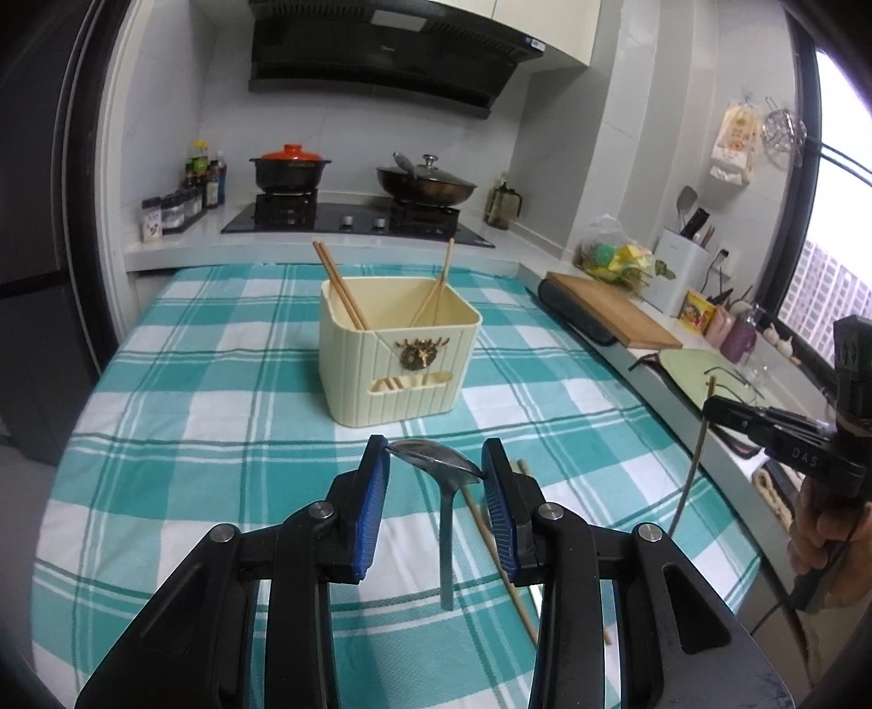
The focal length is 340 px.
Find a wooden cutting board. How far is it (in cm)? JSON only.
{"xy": [600, 299], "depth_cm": 67.8}
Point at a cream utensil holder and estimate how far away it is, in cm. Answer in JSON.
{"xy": [358, 362], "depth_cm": 30.6}
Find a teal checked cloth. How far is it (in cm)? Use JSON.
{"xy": [207, 422], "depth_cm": 30.4}
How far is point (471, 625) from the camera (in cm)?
20.0
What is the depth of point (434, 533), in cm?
26.9
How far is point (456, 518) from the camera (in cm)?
28.8
